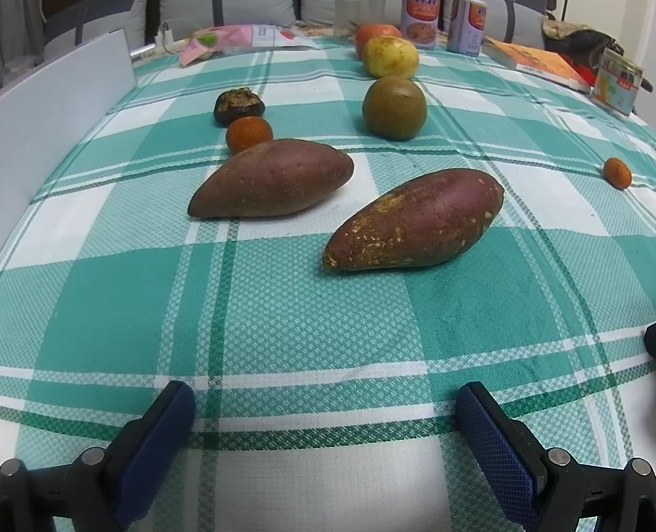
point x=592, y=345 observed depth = 12 cm
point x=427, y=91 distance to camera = 31 cm
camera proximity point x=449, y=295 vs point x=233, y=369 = Point x=233, y=369
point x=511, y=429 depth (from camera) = 7 cm
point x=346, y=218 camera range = 17 cm
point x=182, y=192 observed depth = 19 cm
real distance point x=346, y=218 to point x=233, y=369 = 9 cm
